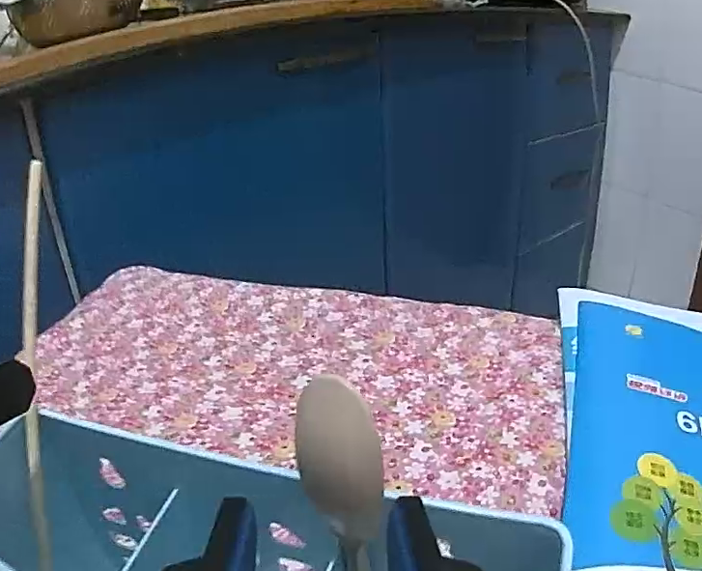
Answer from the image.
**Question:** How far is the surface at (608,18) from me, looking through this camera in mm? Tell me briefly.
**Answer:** It's roughly 1179 mm from the lens.

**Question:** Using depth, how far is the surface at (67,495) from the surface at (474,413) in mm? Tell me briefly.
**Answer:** It comes to 234 mm.

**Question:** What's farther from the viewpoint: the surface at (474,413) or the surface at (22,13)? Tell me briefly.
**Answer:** The surface at (22,13) is further away.

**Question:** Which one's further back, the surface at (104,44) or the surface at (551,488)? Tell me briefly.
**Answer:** The surface at (104,44), I'd say.

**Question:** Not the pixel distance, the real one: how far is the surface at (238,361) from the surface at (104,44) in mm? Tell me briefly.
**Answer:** About 363 mm, straight-line.

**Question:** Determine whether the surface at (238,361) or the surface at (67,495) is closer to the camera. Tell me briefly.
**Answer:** The closer one is the surface at (67,495).

